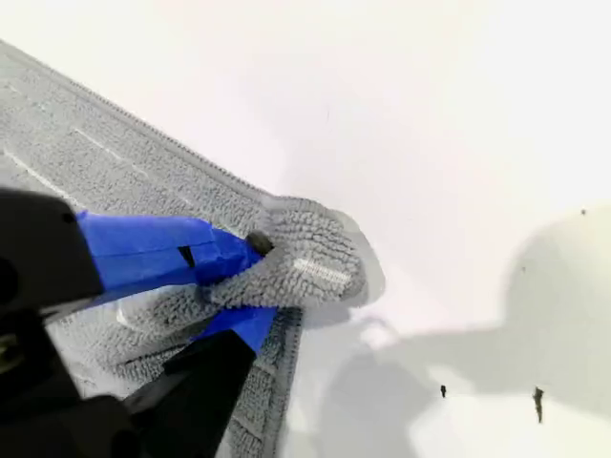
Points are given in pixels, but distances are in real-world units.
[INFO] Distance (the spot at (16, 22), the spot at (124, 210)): 8.9 centimeters.
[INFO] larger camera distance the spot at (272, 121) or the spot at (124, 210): The spot at (124, 210).
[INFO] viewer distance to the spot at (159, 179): 14.7 centimeters.
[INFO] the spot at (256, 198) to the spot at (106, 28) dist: 7.9 centimeters.
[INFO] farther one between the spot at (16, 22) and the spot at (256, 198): The spot at (16, 22).
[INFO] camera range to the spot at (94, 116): 15.4 centimeters.
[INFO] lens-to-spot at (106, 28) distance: 14.6 centimeters.
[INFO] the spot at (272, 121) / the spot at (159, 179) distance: 4.8 centimeters.
